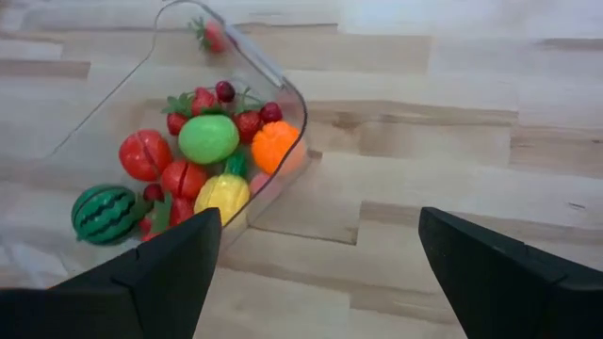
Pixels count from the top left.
Express the striped watermelon's location in a fingertip-centered frame whose axes match the camera (x right, y down, z forward). Units: centimeters. (-19.2, 2.2, 18.1)
